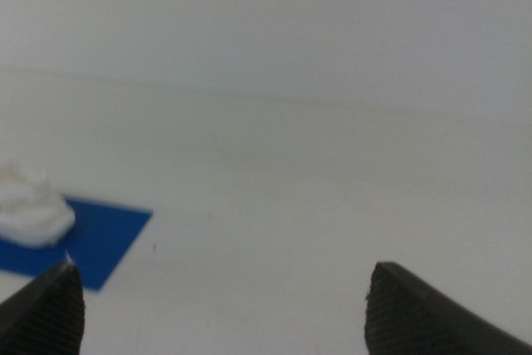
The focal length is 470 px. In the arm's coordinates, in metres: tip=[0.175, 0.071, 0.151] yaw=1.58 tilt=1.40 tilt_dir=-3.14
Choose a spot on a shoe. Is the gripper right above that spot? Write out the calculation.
Shoe: at (4, 202)
Going straight down, the gripper lands: below the picture
Error right in the picture ≈ -0.159 m
Error up in the picture ≈ 0.219 m
Picture right, in the arm's axes = (cos(yaw), sin(yaw)) = (cos(1.58), sin(1.58)) = (-0.009, 1.000)
Picture up, in the arm's axes = (-sin(yaw), cos(yaw)) = (-1.000, -0.009)
Move = error right · picture right + error up · picture up = -0.159 · (-0.009, 1.000) + 0.219 · (-1.000, -0.009) = (-0.218, -0.161) m
Target = tip + move = (0.175, 0.071) + (-0.218, -0.161) = (-0.043, -0.090) m
Length of the move = √((-0.218)² + (-0.161)²) = 0.271 m
Lined up (within 0.02 m)? 0.271 ≥ 0.02, so no
